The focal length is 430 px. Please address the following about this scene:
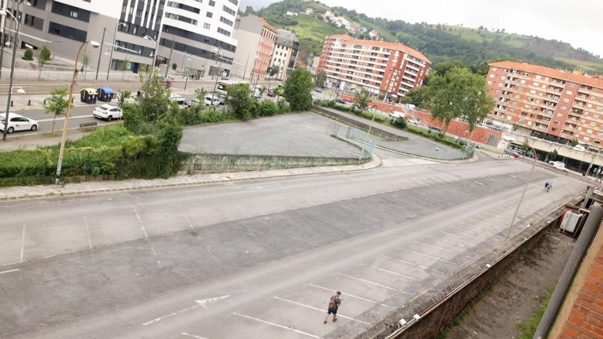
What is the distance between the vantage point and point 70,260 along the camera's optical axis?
17.6m

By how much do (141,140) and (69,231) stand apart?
9.39 m

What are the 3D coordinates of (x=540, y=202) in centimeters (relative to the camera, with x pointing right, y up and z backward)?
(2784, -381, -5031)

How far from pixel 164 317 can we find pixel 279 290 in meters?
5.37

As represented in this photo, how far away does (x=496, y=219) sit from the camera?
39.0m

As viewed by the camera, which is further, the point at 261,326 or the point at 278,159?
the point at 278,159

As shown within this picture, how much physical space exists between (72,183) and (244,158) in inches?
529

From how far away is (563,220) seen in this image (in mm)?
31547

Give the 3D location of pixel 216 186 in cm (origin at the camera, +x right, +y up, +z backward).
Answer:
(-605, -124, -3089)

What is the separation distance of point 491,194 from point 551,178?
29.8 m

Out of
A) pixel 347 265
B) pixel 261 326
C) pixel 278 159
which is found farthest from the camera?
pixel 278 159

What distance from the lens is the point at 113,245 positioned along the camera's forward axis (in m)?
19.7

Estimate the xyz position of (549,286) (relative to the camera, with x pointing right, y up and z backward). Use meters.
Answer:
(12.99, -6.15, -22.58)

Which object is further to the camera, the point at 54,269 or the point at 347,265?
the point at 347,265

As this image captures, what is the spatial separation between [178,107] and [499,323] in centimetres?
3477

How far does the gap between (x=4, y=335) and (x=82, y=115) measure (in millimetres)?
34402

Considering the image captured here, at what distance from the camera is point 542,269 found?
82.0 feet

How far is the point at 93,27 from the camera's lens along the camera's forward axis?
227 feet

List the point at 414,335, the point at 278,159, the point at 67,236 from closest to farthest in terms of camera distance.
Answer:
the point at 414,335 → the point at 67,236 → the point at 278,159

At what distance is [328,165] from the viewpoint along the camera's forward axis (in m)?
45.9

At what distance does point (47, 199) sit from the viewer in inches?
888

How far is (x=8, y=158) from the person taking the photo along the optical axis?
23.3m

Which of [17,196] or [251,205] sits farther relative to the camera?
[251,205]
